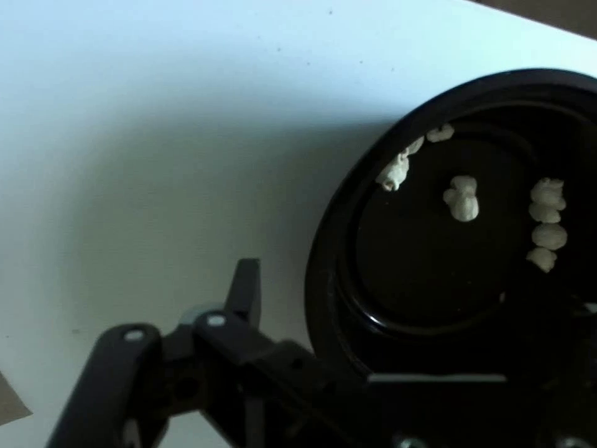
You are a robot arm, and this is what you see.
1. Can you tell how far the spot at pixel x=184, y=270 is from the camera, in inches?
Approximately 9.3 in.
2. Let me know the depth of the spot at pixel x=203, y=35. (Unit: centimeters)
The spot at pixel x=203, y=35 sits about 19.9 cm away.
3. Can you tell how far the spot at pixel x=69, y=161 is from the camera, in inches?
It's roughly 8.2 in from the lens.
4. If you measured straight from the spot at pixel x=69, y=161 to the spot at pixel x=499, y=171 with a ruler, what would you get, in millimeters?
Roughly 213 mm.
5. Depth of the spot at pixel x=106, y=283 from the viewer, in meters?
I'd say 0.232 m.
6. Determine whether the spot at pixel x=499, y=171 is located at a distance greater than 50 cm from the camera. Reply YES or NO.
NO
